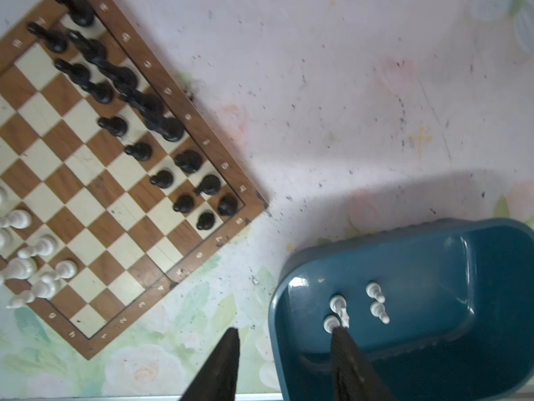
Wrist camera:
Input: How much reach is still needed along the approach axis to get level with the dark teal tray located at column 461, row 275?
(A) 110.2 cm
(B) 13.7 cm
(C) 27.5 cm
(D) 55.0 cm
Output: (B) 13.7 cm
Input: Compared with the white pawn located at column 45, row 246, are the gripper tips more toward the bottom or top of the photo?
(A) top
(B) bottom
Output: (B) bottom
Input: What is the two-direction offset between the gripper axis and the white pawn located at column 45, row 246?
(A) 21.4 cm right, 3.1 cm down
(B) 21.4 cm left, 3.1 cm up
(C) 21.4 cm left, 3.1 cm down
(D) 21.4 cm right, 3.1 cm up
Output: (C) 21.4 cm left, 3.1 cm down
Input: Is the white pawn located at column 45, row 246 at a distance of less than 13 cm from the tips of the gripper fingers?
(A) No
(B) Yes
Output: (A) No
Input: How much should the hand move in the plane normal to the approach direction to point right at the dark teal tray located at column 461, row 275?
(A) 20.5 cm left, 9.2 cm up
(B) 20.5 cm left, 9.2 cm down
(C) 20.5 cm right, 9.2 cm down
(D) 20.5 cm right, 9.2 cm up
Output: (C) 20.5 cm right, 9.2 cm down
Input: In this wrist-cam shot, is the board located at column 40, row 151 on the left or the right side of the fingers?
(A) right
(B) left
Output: (B) left
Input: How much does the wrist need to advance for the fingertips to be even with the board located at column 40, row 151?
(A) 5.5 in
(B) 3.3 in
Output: (A) 5.5 in
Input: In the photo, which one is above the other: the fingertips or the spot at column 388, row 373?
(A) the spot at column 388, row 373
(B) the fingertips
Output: (B) the fingertips
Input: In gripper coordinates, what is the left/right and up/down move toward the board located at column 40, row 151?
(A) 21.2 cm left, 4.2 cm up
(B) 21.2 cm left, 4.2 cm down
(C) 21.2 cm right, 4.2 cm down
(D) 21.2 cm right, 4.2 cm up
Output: (A) 21.2 cm left, 4.2 cm up
